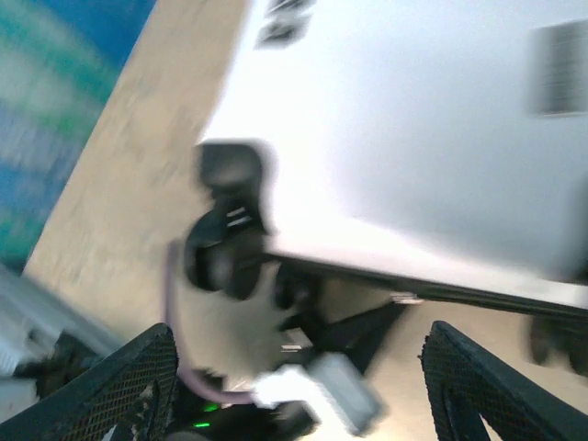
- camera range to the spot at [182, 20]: 60.9 cm
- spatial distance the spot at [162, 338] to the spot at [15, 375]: 41.1 cm
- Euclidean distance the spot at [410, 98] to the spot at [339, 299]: 26.4 cm
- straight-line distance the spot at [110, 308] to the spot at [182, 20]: 48.2 cm
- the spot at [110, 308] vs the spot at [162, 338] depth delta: 43.7 cm
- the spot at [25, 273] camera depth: 60.5 cm
